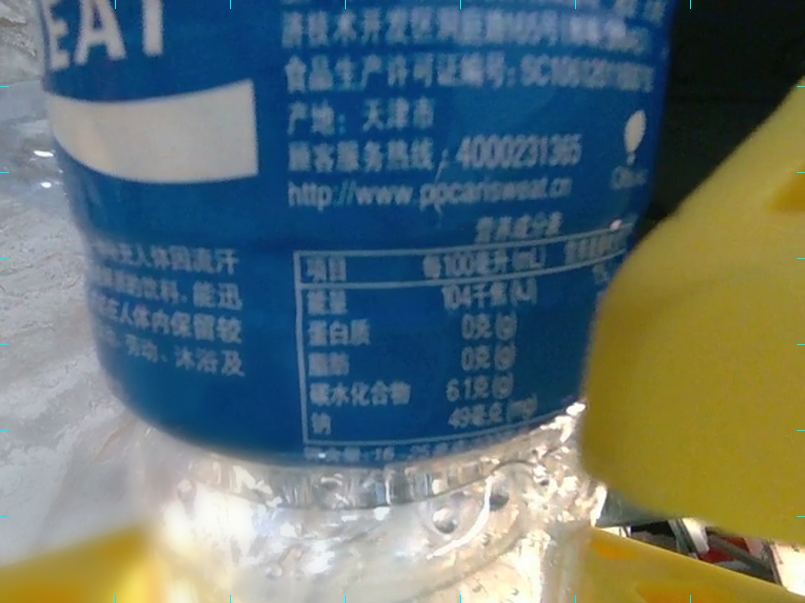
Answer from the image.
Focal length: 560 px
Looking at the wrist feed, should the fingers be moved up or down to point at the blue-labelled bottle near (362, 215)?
Up
